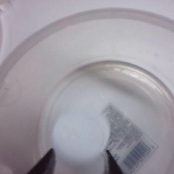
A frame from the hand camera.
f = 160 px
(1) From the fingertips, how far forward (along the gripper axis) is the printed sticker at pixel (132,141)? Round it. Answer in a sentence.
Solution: Along where the gripper points, the separation between its tips and the printed sticker at pixel (132,141) is 4 cm.
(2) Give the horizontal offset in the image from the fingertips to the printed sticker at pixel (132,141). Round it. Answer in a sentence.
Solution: The left/right gap between the gripper fingers and the printed sticker at pixel (132,141) measures 4 cm right.
